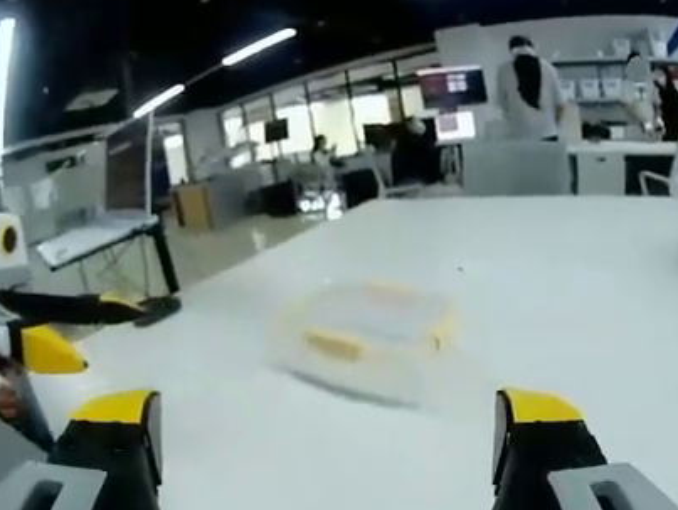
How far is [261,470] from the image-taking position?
0.845ft

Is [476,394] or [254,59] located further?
[254,59]

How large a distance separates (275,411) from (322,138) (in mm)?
5315

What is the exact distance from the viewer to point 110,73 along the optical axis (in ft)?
11.564

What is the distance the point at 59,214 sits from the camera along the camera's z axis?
3990 mm

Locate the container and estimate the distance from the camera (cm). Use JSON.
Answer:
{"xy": [364, 325], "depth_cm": 45.6}

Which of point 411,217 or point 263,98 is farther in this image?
point 263,98

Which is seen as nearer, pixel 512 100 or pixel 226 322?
pixel 226 322

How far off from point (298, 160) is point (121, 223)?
187.35 inches

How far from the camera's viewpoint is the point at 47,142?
3806 mm

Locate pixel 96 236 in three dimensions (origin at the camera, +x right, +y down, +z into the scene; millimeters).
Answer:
(-537, -31, 662)

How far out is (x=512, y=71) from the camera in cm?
203.7

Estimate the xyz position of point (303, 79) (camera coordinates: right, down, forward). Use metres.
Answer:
(-0.567, -2.880, 5.374)

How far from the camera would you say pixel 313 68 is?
209.22 inches

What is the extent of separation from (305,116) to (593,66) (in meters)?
4.658

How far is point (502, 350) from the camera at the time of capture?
0.361m

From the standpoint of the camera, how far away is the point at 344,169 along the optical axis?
15.605 feet

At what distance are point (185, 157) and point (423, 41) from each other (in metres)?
4.236
